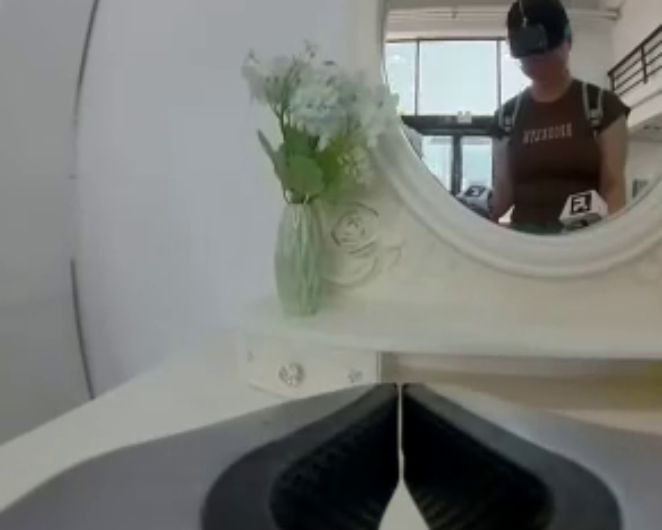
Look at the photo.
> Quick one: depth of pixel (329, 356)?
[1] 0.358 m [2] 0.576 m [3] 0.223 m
[1] 0.358 m
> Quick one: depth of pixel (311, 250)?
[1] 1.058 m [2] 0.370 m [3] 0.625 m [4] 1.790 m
[2] 0.370 m
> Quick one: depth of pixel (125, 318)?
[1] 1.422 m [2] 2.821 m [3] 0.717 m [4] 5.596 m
[3] 0.717 m
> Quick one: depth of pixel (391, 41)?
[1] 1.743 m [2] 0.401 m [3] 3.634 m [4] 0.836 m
[2] 0.401 m
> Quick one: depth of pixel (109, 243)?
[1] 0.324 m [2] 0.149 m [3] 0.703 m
[3] 0.703 m
